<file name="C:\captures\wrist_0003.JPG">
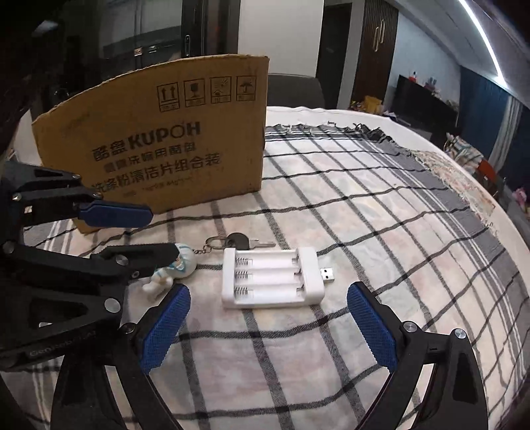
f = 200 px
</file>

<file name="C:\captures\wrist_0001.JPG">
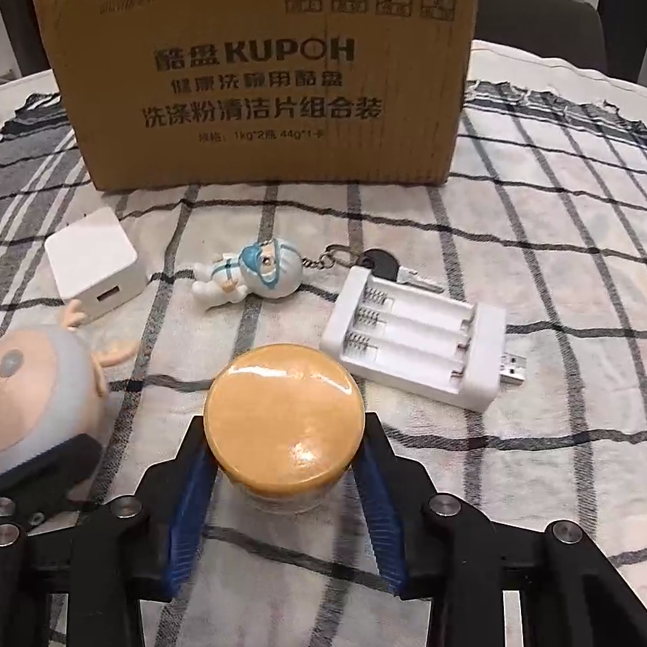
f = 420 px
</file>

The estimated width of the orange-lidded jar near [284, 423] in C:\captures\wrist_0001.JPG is 4.0 cm.
